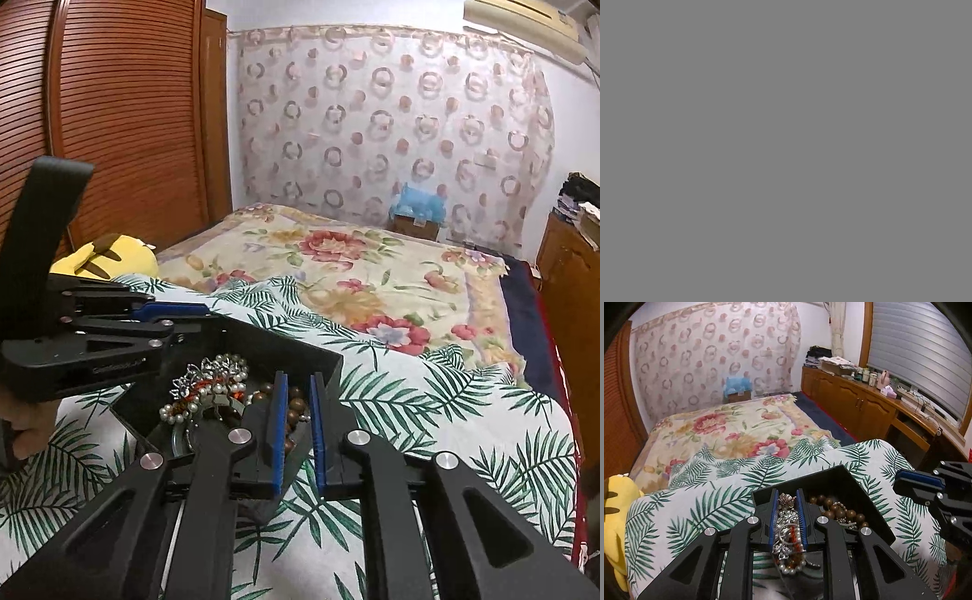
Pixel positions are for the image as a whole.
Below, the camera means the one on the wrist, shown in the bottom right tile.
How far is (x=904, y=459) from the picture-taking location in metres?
0.290

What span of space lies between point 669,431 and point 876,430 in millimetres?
1748

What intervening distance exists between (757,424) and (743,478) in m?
0.733

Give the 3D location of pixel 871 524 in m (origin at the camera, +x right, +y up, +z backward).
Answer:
(0.105, -0.084, -0.142)

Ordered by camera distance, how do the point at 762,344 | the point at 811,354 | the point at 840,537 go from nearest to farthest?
the point at 840,537 → the point at 762,344 → the point at 811,354

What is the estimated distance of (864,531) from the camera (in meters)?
0.064

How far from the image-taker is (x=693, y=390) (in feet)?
4.522

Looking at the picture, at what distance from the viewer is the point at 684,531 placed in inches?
5.70

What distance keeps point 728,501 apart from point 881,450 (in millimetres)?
360

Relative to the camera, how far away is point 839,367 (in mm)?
1283

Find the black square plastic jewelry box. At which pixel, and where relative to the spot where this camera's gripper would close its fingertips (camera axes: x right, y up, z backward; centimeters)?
(877, 514), offset (10.6, -3.2, -0.3)

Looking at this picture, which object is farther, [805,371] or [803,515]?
[805,371]

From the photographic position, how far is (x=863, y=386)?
1.158 metres

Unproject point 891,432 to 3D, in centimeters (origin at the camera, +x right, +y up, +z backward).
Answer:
(99.2, 24.2, -107.2)

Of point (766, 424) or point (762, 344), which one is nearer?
point (766, 424)

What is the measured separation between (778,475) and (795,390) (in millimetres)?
2147

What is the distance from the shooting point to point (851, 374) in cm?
135.8

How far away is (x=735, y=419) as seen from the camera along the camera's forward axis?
0.943 metres
